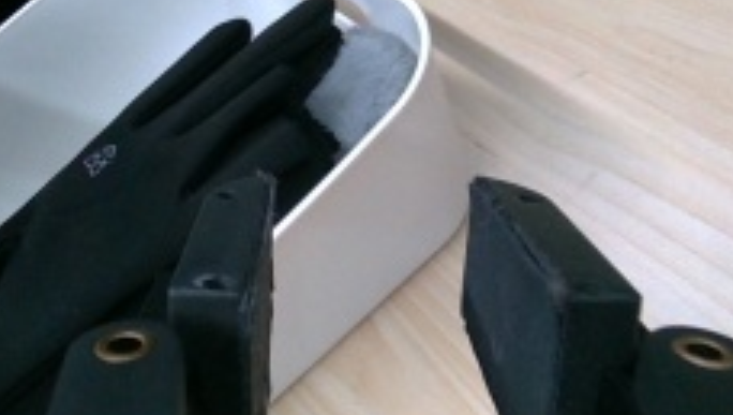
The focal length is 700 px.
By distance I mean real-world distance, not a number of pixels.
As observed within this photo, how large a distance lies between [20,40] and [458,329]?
0.238m

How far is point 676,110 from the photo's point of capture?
284 mm

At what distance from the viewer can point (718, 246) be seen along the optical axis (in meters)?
0.252

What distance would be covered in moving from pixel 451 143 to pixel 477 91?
0.085 metres

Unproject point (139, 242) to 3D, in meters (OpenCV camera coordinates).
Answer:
(-0.068, 0.011, 0.204)

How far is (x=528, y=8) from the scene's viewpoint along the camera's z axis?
337mm

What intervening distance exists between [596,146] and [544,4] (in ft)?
0.279

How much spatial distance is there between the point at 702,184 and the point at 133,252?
20.2 cm

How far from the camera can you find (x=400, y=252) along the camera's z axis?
25.9 cm

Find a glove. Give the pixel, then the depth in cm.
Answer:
(152, 159), 22.7 cm

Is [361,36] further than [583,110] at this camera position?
No

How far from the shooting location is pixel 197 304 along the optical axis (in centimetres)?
7.1

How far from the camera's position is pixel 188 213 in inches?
8.23

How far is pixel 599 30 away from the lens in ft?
1.037

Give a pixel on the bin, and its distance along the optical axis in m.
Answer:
[104,1], 0.325 m

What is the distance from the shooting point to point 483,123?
0.310 metres

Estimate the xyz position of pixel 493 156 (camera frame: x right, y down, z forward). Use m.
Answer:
(0.053, -0.022, 0.300)

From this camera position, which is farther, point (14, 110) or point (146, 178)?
point (14, 110)

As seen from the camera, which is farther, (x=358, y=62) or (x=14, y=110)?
(x=14, y=110)
